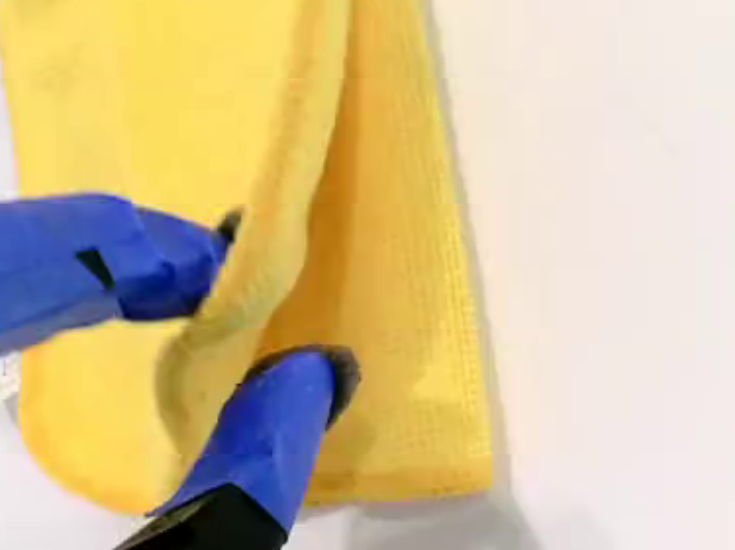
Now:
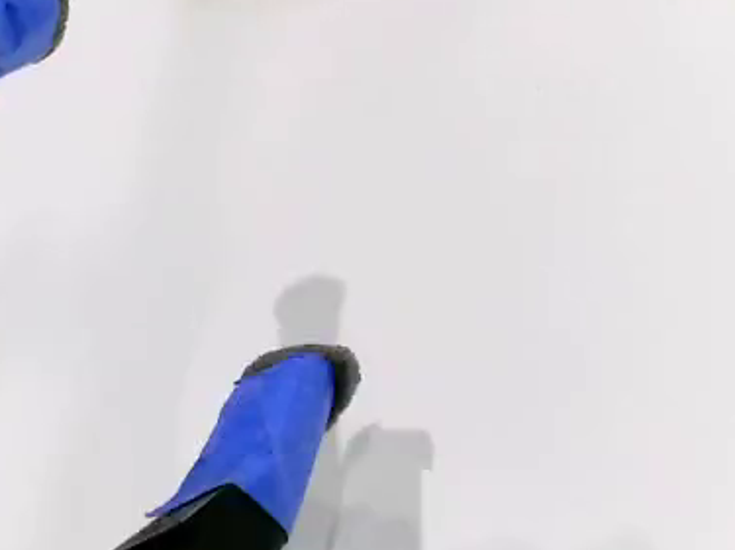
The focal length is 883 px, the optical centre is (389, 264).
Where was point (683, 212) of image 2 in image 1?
[639, 431]
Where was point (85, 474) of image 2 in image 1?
out of view
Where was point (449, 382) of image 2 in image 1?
out of view
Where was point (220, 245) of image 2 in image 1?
hidden
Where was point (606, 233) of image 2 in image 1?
[582, 458]
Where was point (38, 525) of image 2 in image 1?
out of view
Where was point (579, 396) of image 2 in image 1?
out of view
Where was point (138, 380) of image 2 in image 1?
out of view
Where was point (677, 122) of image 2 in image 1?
[604, 352]
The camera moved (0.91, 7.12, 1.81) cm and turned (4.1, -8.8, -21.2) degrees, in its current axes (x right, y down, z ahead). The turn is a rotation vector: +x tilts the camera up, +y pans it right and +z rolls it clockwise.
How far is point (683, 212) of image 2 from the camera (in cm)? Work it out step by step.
Match in image 1: (639, 431)
Lens distortion: small
Corrected for the turn = (639, 431) rotated by (-4.1, 8.8, 21.2) degrees = (700, 618)
Disparity in y = 618 - 212 = 406 px
Pixels from centre = 618 - 264 = 354 px
Depth = (focal length * move down - pixels from centre * move ahead) / disparity = (883 * 7.12 - 354 * 1.81) / 406 = (6286.96 - 640.74) / 406 = 5646.22 / 406 = 13.9 cm
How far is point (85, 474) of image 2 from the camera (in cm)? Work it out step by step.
Match in image 1: out of view, so can't triangulate
Depth ~ 21.2 cm
